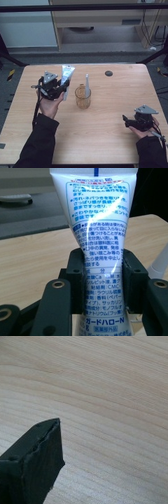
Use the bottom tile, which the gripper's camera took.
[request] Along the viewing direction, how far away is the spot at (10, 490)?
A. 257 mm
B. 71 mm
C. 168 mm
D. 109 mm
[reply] B
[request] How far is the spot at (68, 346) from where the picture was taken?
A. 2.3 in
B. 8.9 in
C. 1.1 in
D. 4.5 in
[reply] B
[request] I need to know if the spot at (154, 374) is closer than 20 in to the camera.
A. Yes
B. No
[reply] A
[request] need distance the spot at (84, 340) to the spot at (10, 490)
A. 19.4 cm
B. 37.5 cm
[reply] A
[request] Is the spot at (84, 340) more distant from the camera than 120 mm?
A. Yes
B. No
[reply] A
